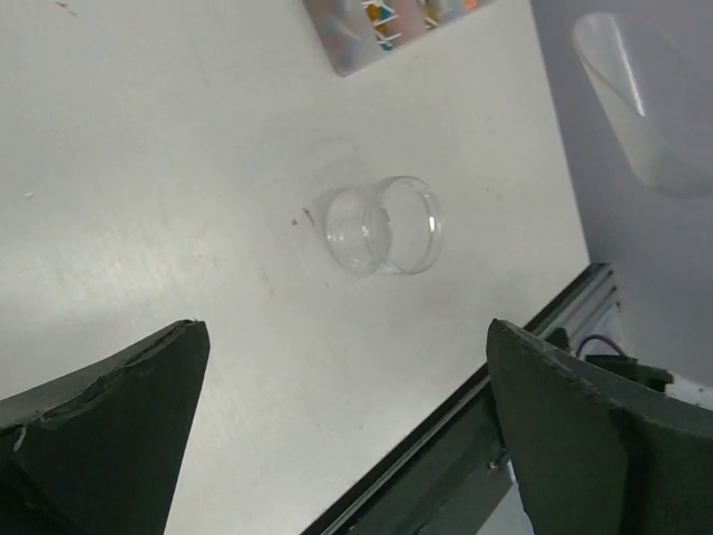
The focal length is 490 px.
true distance the spot at (621, 455) to the spot at (527, 70) = 69.0 cm
the spot at (693, 88) compared to the spot at (527, 70), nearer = the spot at (693, 88)
the spot at (621, 455) distance from viewpoint = 7.5 cm
nearer item, the spot at (541, 496) vs the spot at (569, 235) = the spot at (541, 496)
estimated depth of the spot at (513, 208) = 62.4 cm
